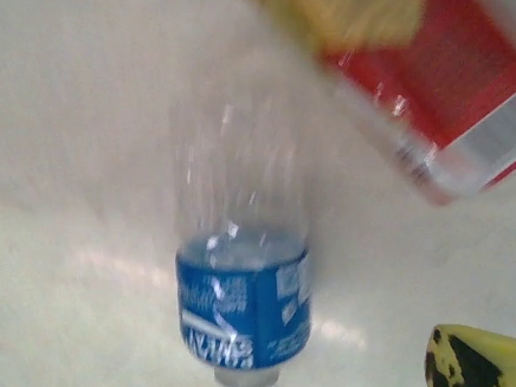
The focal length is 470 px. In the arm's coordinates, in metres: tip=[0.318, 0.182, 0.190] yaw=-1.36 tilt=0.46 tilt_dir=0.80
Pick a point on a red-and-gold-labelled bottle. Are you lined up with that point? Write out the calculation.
Red-and-gold-labelled bottle: at (407, 44)
Where the gripper would land: (287, 218)
Offset right in the picture ≈ 0.048 m
Offset up in the picture ≈ 0.075 m
Picture right, in the arm's axes = (cos(yaw), sin(yaw)) = (cos(-1.36), sin(-1.36)) = (0.209, -0.978)
Picture up, in the arm's axes = (-sin(yaw), cos(yaw)) = (0.978, 0.209)
Move = offset right * picture right + offset up * picture up = 0.048 * (0.209, -0.978) + 0.075 * (0.978, 0.209) = (0.083, -0.031) m
New position = tip + move = (0.318, 0.182) + (0.083, -0.031) = (0.401, 0.151) m
Distance to move = sqrt(0.083^2 + (-0.031)^2) = 0.089 m
Lined up (within 0.02 m)? 0.089 >= 0.02, so no
